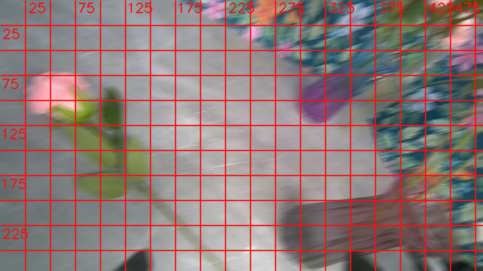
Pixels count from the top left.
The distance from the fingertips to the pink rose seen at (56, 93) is 11.0 in.
